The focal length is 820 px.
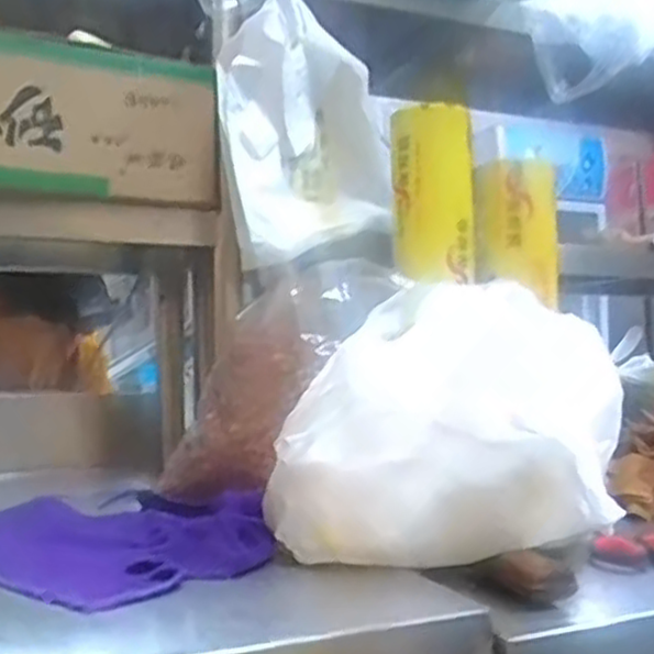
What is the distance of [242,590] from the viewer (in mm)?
508

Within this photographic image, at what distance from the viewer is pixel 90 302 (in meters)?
1.40

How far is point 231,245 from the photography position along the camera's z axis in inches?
32.56

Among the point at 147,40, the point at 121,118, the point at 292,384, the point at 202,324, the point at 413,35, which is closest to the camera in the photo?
the point at 292,384

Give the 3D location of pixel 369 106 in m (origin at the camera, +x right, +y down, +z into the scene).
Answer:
(0.071, -0.367, 1.364)

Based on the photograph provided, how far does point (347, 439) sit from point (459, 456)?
0.07 metres

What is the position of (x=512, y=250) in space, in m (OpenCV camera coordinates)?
(0.202, -0.084, 0.889)

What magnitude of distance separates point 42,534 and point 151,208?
14.56 inches

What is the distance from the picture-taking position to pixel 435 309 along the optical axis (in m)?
0.66

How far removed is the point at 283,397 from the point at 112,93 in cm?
34.4

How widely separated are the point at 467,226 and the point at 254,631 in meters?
0.55

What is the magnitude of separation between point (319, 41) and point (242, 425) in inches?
17.04

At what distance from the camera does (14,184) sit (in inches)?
30.00

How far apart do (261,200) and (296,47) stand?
8.03 inches

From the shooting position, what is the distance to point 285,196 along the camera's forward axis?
85.4 centimetres

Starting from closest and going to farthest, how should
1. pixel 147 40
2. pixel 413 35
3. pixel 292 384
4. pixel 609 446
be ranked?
pixel 609 446 < pixel 292 384 < pixel 147 40 < pixel 413 35

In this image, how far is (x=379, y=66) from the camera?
1485mm

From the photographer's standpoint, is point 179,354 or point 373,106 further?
point 373,106

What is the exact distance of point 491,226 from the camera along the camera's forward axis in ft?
2.95

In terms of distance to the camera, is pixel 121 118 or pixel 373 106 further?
pixel 373 106

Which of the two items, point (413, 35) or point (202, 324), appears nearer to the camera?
point (202, 324)

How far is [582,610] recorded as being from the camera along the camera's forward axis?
19.82 inches

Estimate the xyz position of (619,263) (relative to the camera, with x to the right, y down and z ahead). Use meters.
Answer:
(0.415, -0.091, 1.157)
